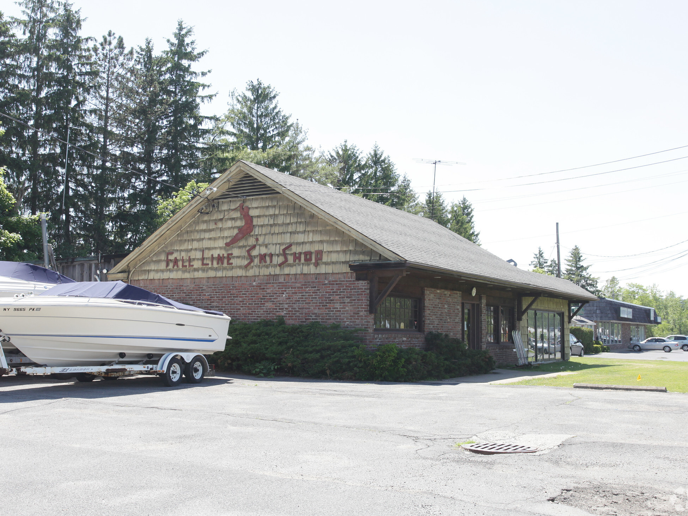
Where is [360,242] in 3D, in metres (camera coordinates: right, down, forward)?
(0.44, -0.41, 16.43)

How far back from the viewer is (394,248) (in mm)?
15848

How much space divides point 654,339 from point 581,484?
2196 inches

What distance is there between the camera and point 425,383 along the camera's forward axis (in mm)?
14314

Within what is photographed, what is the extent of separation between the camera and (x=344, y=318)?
16423 millimetres

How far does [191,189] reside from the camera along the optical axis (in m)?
33.2

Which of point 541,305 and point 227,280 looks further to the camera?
point 541,305

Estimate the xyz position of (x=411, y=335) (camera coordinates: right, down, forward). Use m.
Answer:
(1.84, 2.12, 17.06)

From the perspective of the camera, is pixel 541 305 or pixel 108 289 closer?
pixel 108 289

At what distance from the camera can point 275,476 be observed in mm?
5468

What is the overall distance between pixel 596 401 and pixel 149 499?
830 cm

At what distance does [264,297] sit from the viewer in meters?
18.0

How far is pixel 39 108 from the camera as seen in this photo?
1415 inches

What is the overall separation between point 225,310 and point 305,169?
29436 millimetres

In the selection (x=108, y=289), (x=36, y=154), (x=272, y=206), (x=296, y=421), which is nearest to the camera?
(x=296, y=421)

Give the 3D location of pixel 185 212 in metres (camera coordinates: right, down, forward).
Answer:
(-5.04, -1.44, 19.63)

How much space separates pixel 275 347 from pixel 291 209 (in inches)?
168

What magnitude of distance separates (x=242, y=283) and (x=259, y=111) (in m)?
33.0

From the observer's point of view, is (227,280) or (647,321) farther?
(647,321)

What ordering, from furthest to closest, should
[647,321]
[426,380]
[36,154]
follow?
1. [647,321]
2. [36,154]
3. [426,380]

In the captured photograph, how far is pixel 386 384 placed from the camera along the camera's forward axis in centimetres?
1395

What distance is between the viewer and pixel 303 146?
159 feet

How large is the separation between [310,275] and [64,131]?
26626 mm
